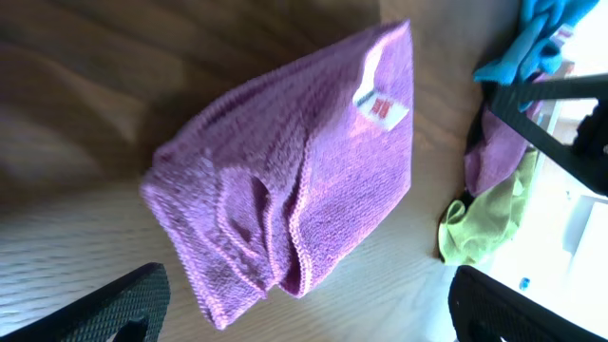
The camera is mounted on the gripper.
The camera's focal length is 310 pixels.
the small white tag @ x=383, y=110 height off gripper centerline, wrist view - 35 millimeters up
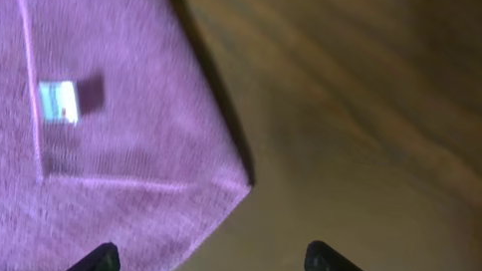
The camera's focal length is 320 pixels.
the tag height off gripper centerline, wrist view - 21 millimeters up
